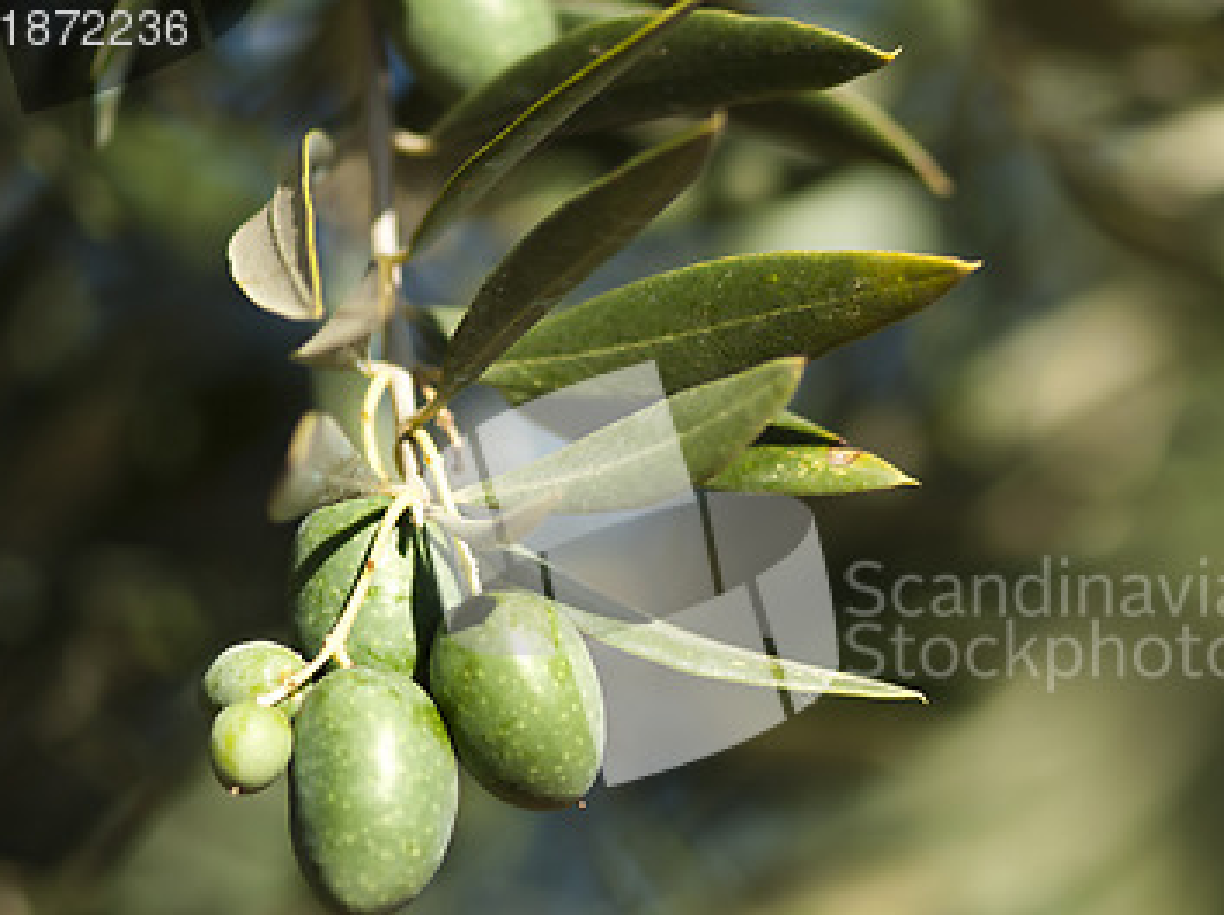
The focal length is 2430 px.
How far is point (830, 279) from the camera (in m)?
0.231
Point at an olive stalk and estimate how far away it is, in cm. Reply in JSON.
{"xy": [351, 601], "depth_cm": 23.0}
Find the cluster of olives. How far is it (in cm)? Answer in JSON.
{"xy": [400, 708], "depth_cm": 22.6}
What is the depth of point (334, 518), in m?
0.235
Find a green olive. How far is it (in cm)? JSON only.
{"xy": [372, 791], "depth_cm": 22.2}
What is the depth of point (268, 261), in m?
0.249
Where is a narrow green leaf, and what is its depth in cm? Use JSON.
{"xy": [726, 317], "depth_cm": 23.8}
